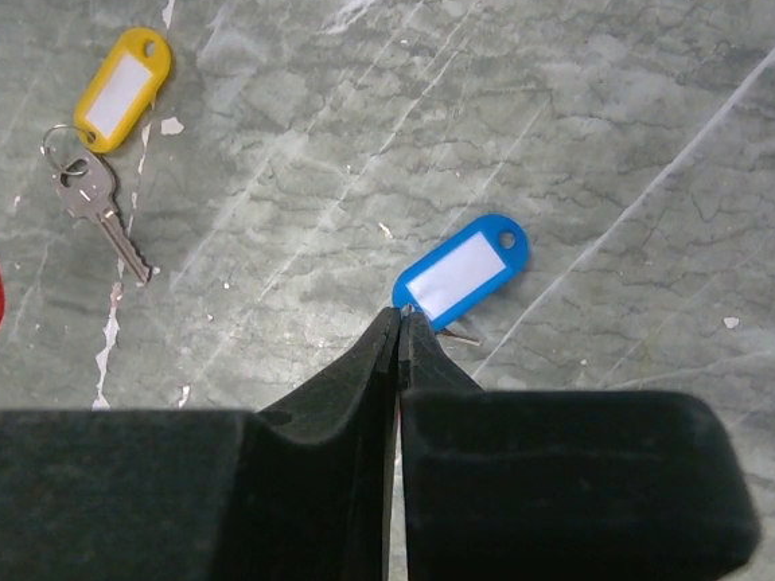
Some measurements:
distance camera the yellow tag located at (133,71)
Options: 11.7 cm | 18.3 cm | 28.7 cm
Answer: 18.3 cm
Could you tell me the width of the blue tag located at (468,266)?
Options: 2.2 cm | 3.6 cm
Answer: 2.2 cm
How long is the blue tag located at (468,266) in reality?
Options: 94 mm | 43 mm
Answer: 43 mm
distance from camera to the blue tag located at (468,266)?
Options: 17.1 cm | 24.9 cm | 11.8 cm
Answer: 17.1 cm
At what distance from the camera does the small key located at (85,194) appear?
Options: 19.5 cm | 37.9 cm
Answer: 19.5 cm
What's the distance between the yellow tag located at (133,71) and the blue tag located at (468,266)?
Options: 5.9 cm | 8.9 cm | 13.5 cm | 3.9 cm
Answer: 13.5 cm
